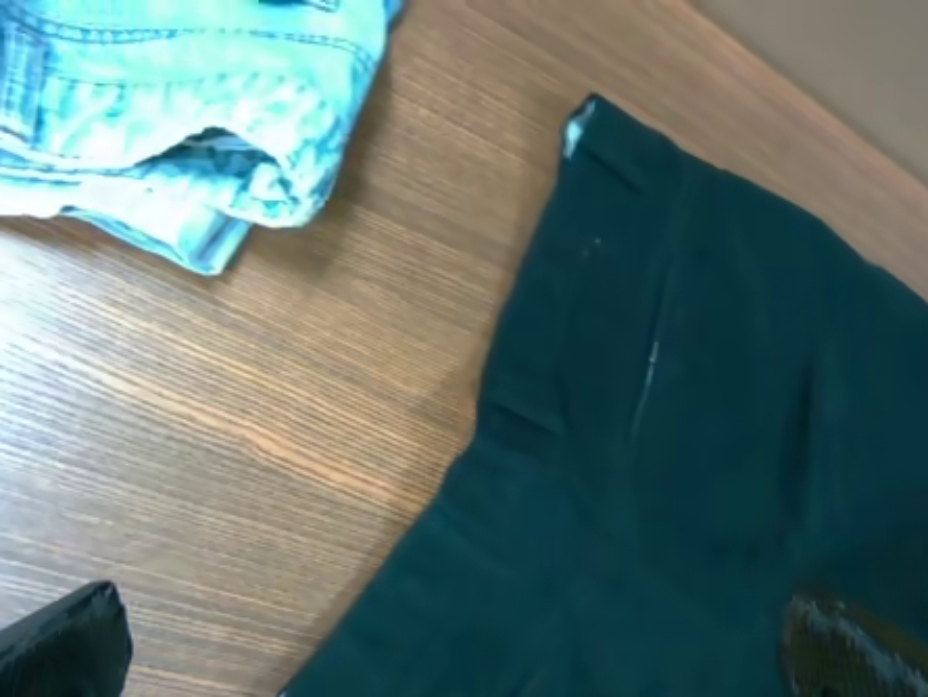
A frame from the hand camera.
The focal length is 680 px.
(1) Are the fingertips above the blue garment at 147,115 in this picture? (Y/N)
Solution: N
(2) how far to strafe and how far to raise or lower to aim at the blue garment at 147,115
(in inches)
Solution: 4.8 inches to the left, then 1.9 inches up
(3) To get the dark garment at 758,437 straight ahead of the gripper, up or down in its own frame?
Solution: down
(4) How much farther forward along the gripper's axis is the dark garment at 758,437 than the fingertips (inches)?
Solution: 11.2 inches
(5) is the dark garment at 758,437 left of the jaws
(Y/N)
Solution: N
